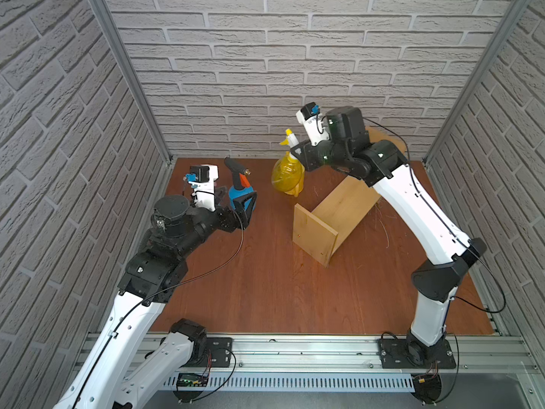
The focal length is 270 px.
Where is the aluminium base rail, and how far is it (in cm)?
(274, 355), 77.4 cm
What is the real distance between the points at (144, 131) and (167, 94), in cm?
18.0
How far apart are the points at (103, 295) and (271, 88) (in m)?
0.877
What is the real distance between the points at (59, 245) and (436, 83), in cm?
125.5
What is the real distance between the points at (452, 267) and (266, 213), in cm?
68.7
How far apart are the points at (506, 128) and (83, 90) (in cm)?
122.5
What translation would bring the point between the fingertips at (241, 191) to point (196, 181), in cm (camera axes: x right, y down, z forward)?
-6.8, -2.2, -11.8
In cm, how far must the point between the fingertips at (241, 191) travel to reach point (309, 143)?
19.4
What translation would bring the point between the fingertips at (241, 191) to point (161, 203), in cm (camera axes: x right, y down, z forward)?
-10.6, 1.5, -18.1
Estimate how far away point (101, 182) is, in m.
0.820
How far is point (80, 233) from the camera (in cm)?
73.9
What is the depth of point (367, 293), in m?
0.867
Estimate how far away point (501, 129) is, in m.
0.855
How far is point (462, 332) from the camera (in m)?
0.791
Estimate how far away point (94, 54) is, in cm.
79.0
